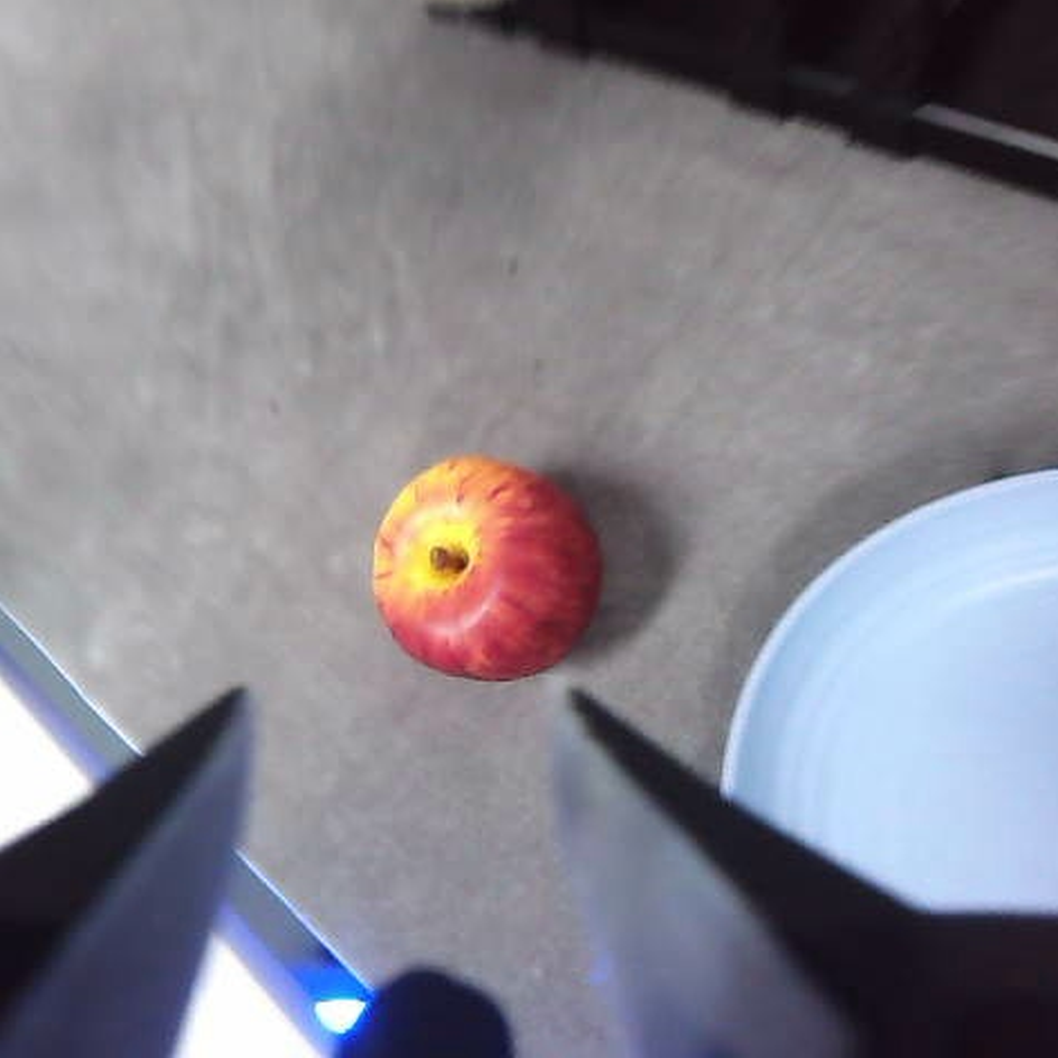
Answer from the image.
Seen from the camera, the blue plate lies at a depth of twelve inches.
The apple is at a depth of twelve inches.
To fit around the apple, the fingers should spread three inches.
